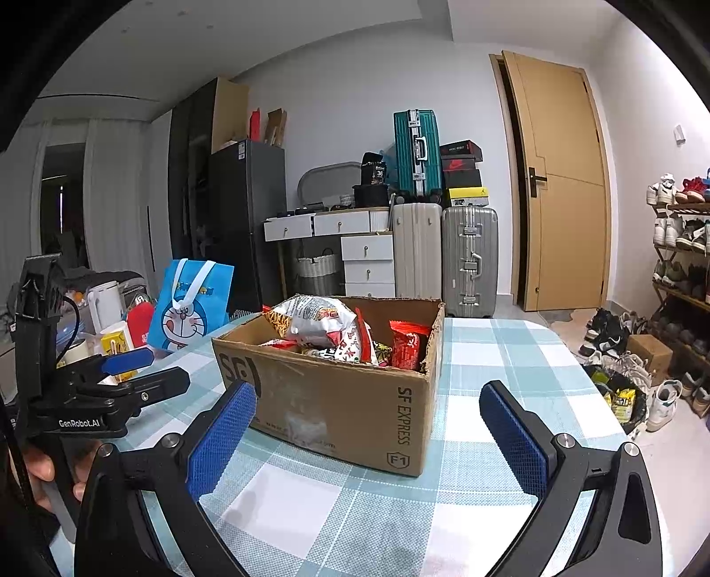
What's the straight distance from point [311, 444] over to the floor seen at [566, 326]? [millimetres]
Approx. 2130 millimetres.

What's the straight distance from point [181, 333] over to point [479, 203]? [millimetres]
Approx. 2066 millimetres.

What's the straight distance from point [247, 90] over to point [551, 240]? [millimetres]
Approx. 3803 millimetres.

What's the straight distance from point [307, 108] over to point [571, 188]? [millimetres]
Approx. 2786 millimetres.

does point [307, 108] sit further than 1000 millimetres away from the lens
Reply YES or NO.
YES.

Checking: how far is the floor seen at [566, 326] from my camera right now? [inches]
Approx. 66.1 inches.

